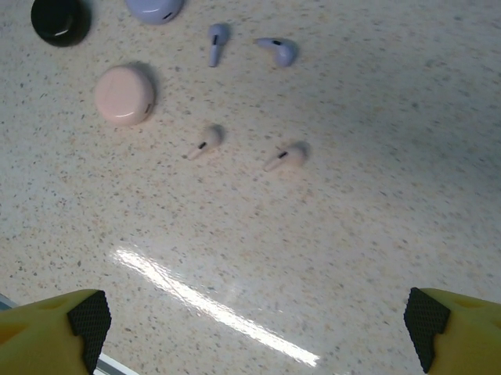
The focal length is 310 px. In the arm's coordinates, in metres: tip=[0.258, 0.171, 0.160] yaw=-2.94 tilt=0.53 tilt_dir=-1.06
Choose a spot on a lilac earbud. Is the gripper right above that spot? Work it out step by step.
Lilac earbud: pixel (284, 48)
Going straight down, the gripper lands at: (288, 243)
Gap right in the picture ≈ 0.000 m
Gap up in the picture ≈ 0.146 m
Picture right, in the arm's axes = (cos(yaw), sin(yaw)) = (cos(-2.94), sin(-2.94)) = (-0.980, -0.200)
Picture up, in the arm's axes = (-sin(yaw), cos(yaw)) = (0.200, -0.980)
Move = gap right × picture right + gap up × picture up = 0.000 × (-0.980, -0.200) + 0.146 × (0.200, -0.980) = (0.029, -0.143) m
Goal = tip + move = (0.258, 0.171) + (0.029, -0.143) = (0.287, 0.028) m
Length of the move = √(0.029² + (-0.143)²) = 0.146 m
Lined up (within 0.02 m)? 0.146 ≥ 0.02, so no
